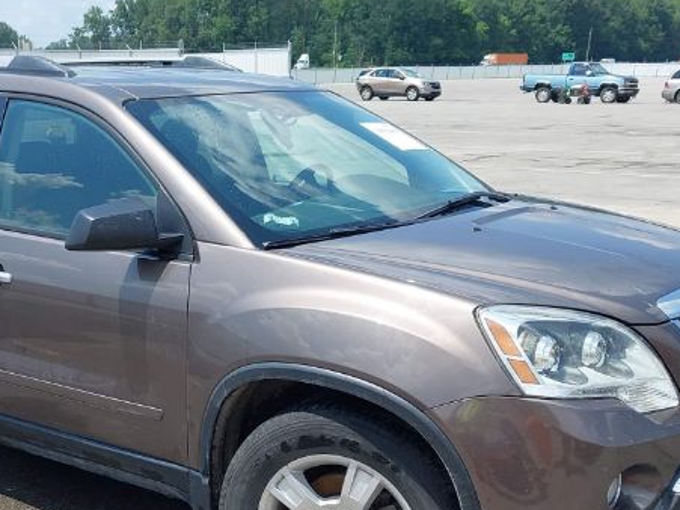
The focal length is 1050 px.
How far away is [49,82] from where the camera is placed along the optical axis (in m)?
4.00

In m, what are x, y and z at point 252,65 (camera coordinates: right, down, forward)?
(-3.54, -7.55, 42.77)

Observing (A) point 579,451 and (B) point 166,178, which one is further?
(B) point 166,178

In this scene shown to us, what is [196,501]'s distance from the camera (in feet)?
11.6

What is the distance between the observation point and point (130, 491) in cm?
461

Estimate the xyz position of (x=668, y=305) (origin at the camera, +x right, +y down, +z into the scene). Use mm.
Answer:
(935, 150, 3134)

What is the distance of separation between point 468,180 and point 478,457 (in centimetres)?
194

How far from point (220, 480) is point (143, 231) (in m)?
0.87

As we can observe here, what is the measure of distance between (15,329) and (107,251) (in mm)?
602

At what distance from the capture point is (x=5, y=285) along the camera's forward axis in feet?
12.6

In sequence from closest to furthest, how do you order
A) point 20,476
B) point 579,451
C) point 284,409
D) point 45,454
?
point 579,451, point 284,409, point 45,454, point 20,476

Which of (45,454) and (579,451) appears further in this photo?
(45,454)

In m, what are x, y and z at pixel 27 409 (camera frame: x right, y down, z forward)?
(-1.19, 0.59, 3.90)

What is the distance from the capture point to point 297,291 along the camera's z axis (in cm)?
320

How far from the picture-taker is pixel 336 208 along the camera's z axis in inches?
149

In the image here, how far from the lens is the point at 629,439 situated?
112 inches

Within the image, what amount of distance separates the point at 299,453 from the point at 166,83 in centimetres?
167

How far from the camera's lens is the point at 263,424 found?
3.28 metres

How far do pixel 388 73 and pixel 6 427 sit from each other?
5005 cm

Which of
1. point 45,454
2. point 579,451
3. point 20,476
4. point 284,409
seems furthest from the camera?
point 20,476

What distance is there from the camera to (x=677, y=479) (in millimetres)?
2939

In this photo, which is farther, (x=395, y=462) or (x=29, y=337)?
(x=29, y=337)

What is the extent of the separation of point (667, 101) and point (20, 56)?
149 ft
